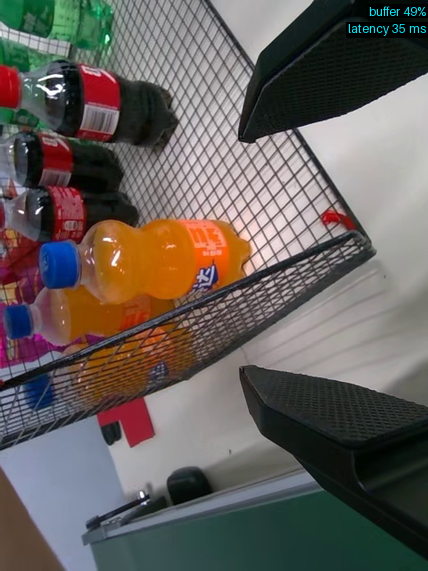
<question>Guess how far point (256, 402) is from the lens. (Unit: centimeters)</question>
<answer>8.3</answer>
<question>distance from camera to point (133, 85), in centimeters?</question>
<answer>30.6</answer>
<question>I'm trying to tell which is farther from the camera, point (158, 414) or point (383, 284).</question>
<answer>point (158, 414)</answer>
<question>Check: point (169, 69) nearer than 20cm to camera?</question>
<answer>no</answer>
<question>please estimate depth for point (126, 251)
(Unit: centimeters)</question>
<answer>22.2</answer>
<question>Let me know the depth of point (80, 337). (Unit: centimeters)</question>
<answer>32.2</answer>
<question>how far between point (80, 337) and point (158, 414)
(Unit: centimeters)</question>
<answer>17.0</answer>
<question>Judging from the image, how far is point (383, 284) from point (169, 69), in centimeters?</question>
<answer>28.8</answer>
